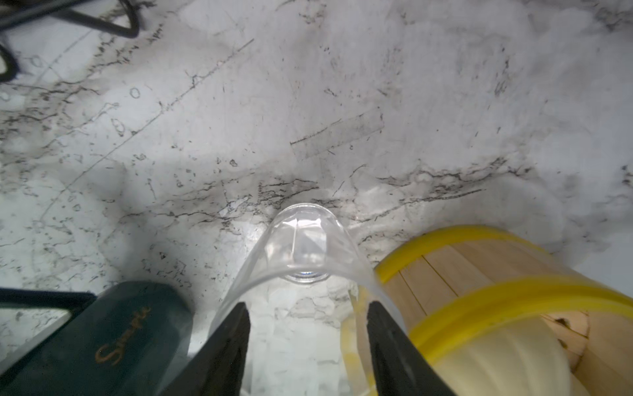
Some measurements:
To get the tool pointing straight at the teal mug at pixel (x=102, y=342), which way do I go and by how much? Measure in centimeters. left: 9.8cm; down: 2.3cm
